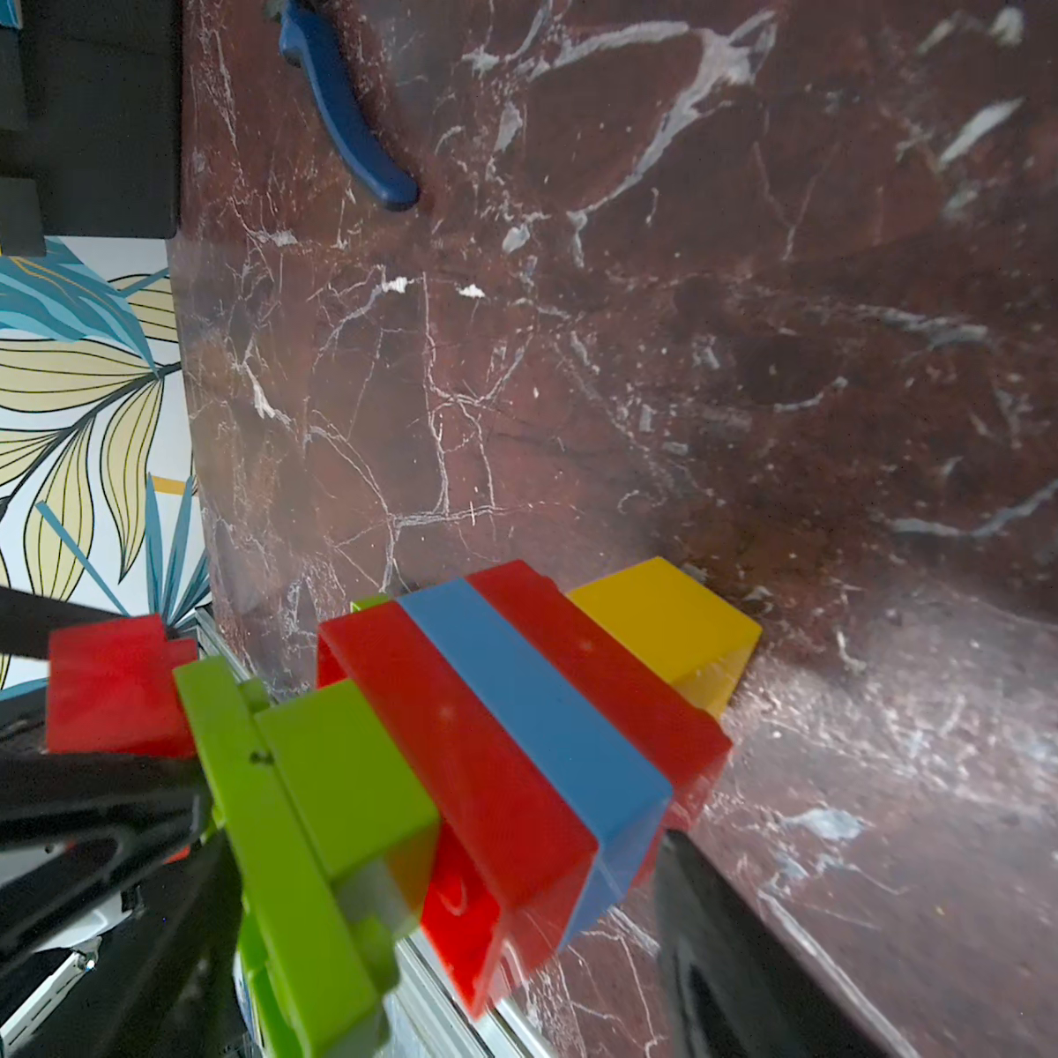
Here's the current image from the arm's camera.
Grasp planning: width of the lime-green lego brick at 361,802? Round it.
It measures about 2 centimetres.
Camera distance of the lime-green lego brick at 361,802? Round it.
Its depth is about 9 centimetres.
